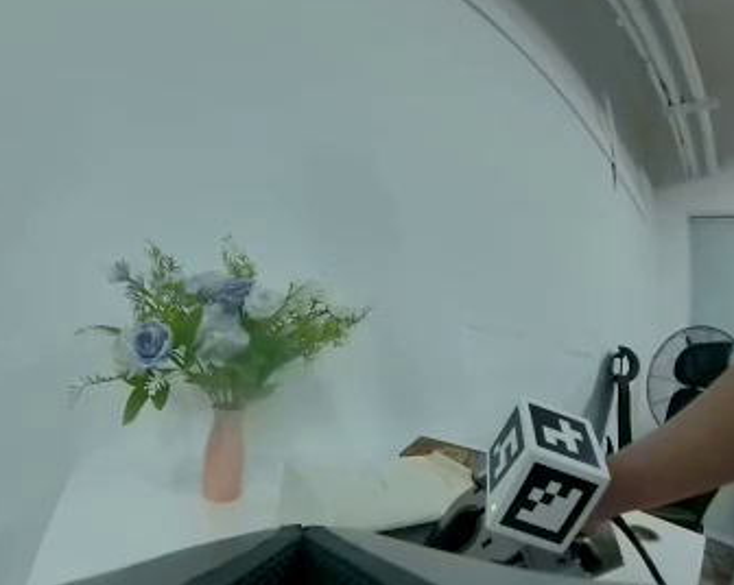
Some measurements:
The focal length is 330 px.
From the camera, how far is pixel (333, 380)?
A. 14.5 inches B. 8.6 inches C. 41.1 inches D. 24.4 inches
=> D.
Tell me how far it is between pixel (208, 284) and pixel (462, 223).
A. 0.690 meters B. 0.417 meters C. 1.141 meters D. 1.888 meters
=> A.
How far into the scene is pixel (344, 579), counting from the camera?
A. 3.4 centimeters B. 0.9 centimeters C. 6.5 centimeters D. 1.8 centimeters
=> C.
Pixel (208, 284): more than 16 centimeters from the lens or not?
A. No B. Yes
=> B.
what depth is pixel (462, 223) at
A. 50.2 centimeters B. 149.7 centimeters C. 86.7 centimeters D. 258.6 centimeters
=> C.
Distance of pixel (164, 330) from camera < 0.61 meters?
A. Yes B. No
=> A.
